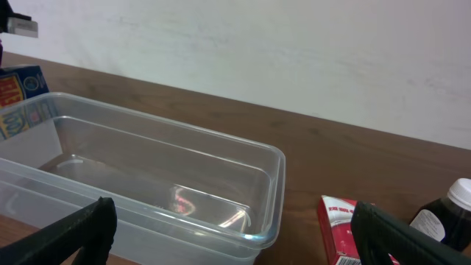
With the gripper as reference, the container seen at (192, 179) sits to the left.
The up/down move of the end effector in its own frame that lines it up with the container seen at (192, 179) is 0.136 metres down.
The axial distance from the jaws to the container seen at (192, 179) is 0.213 metres.
